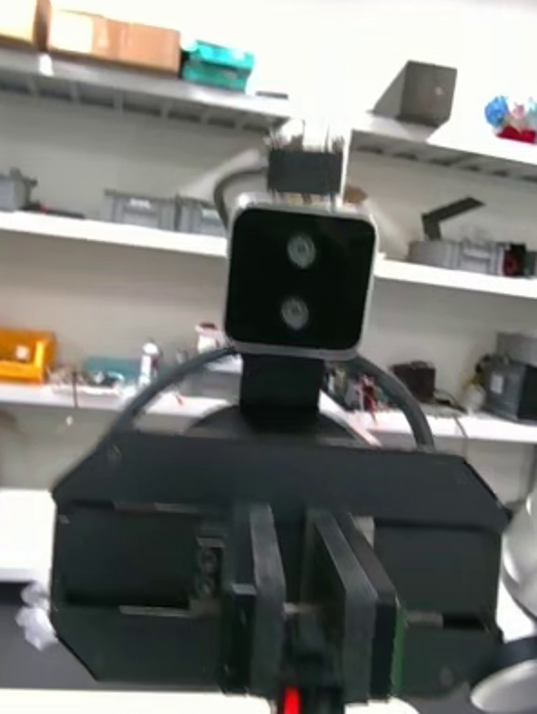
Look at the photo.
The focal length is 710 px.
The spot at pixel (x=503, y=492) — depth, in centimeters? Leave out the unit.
322.1
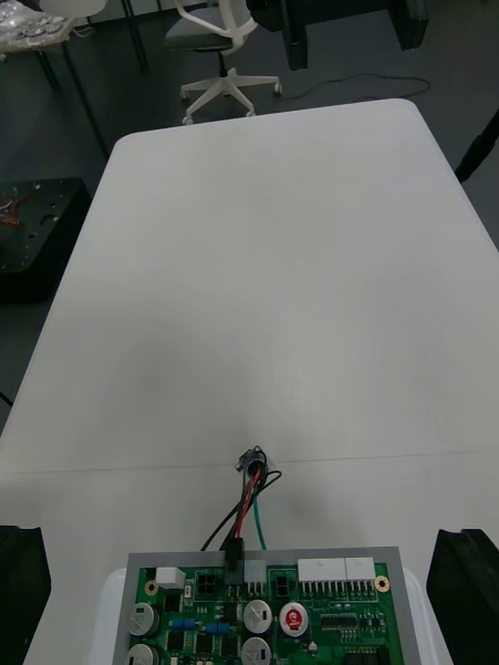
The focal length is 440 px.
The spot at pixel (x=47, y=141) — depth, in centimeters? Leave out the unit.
289.7
